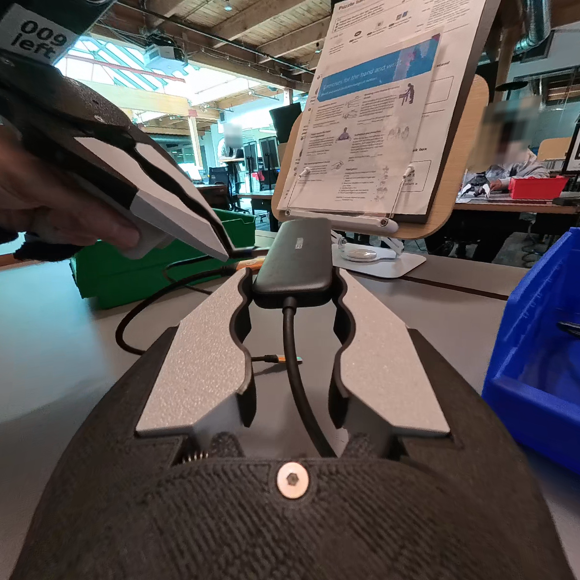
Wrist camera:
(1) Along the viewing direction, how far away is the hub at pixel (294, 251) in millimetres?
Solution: 155 millimeters
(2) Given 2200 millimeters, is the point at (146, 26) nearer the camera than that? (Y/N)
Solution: N
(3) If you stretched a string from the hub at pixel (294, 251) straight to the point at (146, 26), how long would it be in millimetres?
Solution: 6609 millimeters
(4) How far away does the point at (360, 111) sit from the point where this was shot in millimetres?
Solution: 462 millimeters
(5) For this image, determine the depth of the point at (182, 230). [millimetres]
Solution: 169 millimeters
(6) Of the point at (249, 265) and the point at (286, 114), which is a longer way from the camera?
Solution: the point at (286, 114)
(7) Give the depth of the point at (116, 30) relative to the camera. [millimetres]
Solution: 4237 millimeters
